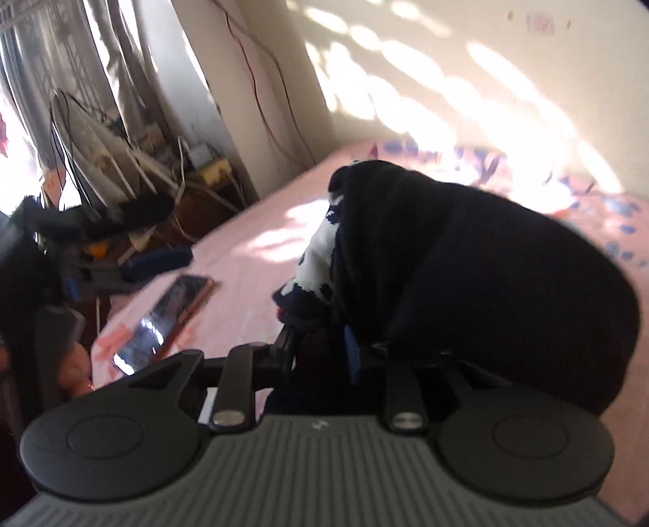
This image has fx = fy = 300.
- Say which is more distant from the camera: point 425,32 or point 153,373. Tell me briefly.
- Measured from the camera, the farther of point 425,32 and point 153,373 is point 425,32.
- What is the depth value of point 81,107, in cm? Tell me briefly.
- The distance between the lens and point 81,107 is 46.1 cm.
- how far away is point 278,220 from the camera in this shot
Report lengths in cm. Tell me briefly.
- Point 278,220 is at a depth of 46.2 cm.
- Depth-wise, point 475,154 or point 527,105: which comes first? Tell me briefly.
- Of point 475,154 and point 527,105, the camera is closer to point 527,105.
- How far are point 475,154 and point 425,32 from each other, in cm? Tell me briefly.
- In the real scene, point 475,154 and point 425,32 are separated by 20.8 cm, point to point.
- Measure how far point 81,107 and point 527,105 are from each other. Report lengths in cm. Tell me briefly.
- Measured in 3D, the distance from point 81,107 to point 527,105 is 85.1 cm.
